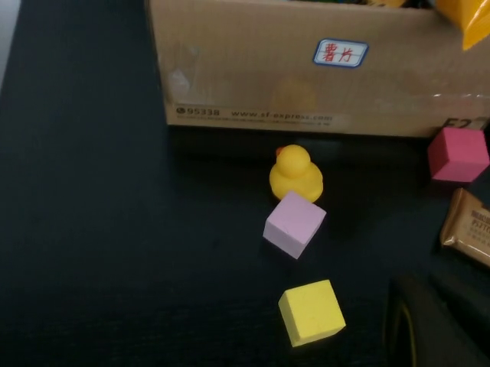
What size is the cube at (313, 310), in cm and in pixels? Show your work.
Real size ≈ 4.4 cm
Edge pixels: (284, 321), (337, 303)
Size in the image = √((337 - 284)² + (321 - 303)²) = 56 px
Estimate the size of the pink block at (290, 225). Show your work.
Real size ≈ 4.7 cm
Edge pixels: (277, 246), (307, 201)
Size in the image = √((307 - 277)² + (246 - 201)²) = 54 px
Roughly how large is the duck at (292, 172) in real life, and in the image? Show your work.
Real size ≈ 4.7 cm
Edge pixels: (271, 170), (322, 175)
Size in the image = √((322 - 271)² + (175 - 170)²) = 51 px
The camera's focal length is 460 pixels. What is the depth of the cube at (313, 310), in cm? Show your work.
Distance = focal length · real size / size in the image = 460 · 4.4 / 56 = 36.1 cm
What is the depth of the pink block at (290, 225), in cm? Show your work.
Distance = focal length · real size / size in the image = 460 · 4.7 / 54 = 40.0 cm
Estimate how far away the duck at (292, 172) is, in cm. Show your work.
Distance = focal length · real size / size in the image = 460 · 4.7 / 51 = 42.4 cm
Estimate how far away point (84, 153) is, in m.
0.44
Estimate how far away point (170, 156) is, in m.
0.45
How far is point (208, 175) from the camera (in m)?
0.44
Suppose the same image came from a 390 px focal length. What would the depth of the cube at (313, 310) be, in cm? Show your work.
Distance = focal length · real size / size in the image = 390 · 4.4 / 56 = 30.6 cm
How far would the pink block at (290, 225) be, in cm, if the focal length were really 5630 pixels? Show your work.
Distance = focal length · real size / size in the image = 5630 · 4.7 / 54 = 490.0 cm
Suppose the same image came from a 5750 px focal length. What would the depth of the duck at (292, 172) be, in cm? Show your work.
Distance = focal length · real size / size in the image = 5750 · 4.7 / 51 = 529.9 cm
